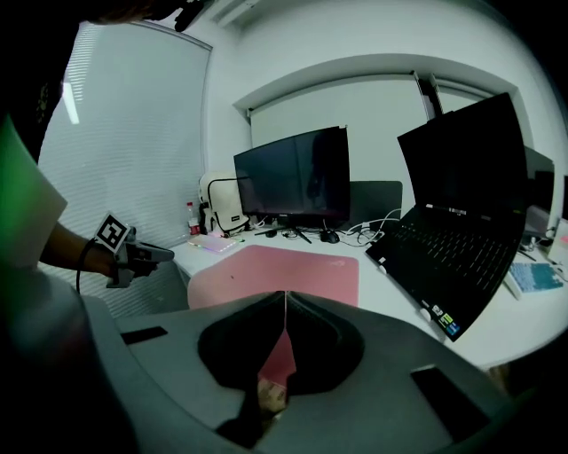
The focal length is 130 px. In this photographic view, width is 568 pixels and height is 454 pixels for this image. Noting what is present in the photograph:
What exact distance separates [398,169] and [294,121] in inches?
29.57

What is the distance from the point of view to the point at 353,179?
2.462 ft

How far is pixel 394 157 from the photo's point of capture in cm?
59.5

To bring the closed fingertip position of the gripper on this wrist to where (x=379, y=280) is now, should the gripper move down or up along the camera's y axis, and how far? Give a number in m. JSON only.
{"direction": "down", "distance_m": 0.087}

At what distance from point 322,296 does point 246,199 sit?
0.67m

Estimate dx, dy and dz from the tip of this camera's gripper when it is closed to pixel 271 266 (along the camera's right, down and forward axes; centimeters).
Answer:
(-3.9, 7.4, 29.6)

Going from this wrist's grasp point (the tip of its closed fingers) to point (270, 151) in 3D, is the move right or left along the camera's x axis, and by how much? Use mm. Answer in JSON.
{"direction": "left", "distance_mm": 67}

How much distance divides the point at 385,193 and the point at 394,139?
0.40 meters

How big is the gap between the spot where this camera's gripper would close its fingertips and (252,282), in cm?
25.7

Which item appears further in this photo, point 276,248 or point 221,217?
point 221,217

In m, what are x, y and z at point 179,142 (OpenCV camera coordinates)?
(-0.644, -0.505, 0.609)

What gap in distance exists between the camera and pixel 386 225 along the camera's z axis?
528 mm

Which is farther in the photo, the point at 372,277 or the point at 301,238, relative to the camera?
the point at 301,238

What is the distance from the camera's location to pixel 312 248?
0.52 meters

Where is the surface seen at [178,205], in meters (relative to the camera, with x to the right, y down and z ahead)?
(-0.631, -0.119, 0.665)

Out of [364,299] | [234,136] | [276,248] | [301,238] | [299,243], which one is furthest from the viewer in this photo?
[234,136]

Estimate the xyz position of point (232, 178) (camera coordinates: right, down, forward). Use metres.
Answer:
(-0.317, -0.281, 0.749)

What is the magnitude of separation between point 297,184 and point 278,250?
29.4 centimetres

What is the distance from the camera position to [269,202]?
2.254 feet

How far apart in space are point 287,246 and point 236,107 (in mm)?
1224

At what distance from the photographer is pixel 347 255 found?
427 mm

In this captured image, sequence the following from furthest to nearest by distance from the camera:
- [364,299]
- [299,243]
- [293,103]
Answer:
1. [293,103]
2. [299,243]
3. [364,299]

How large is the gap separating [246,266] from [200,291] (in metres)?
0.16

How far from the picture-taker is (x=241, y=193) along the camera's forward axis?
77.6cm

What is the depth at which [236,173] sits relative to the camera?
2.445ft

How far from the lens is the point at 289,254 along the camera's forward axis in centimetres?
47.5

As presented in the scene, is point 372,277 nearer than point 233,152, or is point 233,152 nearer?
point 372,277
